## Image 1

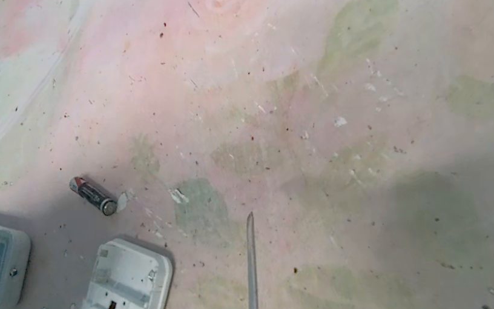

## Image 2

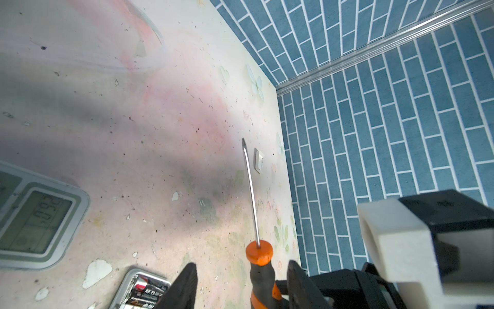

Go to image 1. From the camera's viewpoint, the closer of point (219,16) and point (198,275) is point (198,275).
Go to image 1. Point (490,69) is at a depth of one hundred sixty-six millimetres.
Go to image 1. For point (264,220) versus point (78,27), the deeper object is point (78,27).
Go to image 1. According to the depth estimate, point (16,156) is three hundred forty-eight millimetres from the camera.
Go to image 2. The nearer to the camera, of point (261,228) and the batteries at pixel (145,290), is the batteries at pixel (145,290).
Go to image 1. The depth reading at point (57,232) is two hundred ninety-two millimetres.
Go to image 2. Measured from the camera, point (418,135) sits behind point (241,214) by one hundred ninety-one millimetres.
